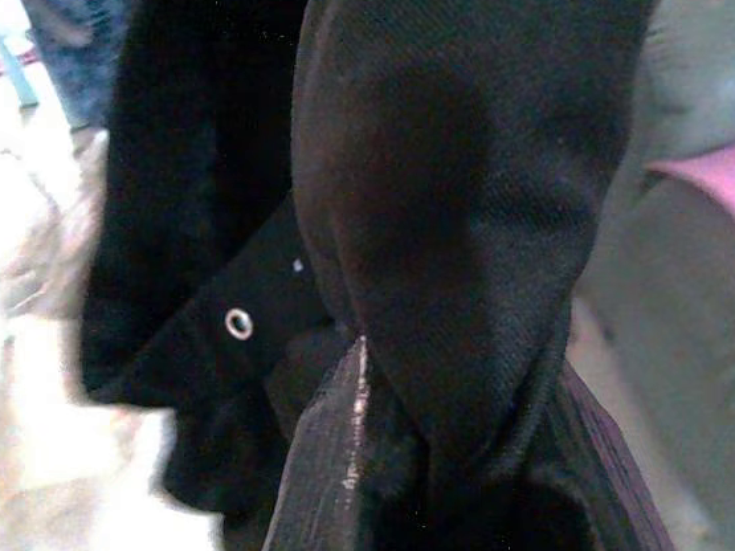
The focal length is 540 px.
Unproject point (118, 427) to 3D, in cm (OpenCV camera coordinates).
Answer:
(-39.9, 24.3, 87.1)

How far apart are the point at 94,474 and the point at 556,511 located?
3.043ft

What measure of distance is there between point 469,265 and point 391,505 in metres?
0.027

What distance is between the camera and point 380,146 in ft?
0.196

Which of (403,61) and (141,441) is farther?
(141,441)

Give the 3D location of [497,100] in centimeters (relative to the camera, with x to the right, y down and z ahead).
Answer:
(1.3, -1.8, 5.4)

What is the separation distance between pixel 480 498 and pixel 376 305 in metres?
0.025

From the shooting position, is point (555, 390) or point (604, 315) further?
point (604, 315)

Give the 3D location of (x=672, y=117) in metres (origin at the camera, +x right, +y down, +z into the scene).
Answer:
(0.337, -0.175, 0.575)

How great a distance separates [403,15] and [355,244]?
2.6 cm

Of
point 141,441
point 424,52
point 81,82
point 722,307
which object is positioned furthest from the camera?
point 141,441

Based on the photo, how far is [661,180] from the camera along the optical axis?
0.600 meters

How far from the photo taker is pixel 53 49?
659 millimetres

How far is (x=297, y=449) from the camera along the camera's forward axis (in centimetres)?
6.3

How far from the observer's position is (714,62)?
53.3cm

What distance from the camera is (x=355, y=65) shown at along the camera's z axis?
61 mm

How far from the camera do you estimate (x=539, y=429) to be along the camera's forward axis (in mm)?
60

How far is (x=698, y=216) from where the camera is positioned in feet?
1.787

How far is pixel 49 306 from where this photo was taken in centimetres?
104.1

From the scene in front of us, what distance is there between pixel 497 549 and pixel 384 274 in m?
0.034

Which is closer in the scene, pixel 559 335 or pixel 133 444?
pixel 559 335

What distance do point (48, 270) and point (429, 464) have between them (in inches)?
48.54

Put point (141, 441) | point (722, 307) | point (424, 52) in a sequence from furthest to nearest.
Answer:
1. point (141, 441)
2. point (722, 307)
3. point (424, 52)
